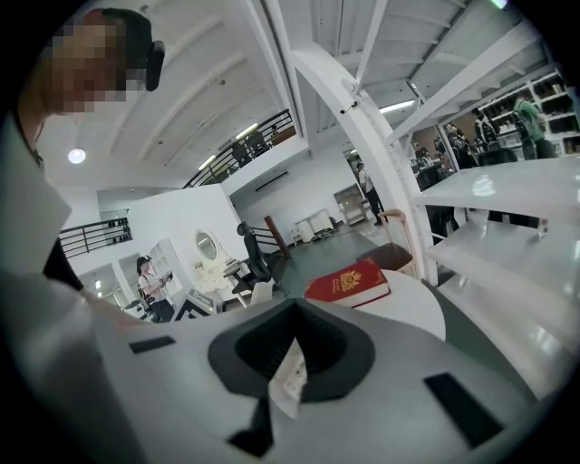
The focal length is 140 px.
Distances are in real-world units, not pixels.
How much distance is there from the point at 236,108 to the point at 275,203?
14.632 ft

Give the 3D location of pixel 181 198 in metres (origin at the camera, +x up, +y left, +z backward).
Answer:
(0.634, 2.201, -2.194)

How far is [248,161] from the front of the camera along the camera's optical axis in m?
3.711

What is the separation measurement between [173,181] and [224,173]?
3.764 meters

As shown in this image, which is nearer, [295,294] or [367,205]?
[295,294]

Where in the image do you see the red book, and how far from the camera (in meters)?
(349,283), 0.401 meters

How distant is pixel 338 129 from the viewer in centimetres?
309.4

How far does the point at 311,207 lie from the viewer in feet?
14.799

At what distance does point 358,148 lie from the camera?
0.925 meters

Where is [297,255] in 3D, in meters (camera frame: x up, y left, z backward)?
(-0.691, -0.106, -3.740)

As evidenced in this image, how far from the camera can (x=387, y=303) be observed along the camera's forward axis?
295mm

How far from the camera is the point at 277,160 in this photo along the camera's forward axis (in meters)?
3.289

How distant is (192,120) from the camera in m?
3.643

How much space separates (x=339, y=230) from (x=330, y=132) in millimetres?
2837

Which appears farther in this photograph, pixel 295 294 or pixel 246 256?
pixel 246 256

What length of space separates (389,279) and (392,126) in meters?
6.009

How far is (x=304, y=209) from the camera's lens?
14.870ft

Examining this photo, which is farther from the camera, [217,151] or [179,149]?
[217,151]
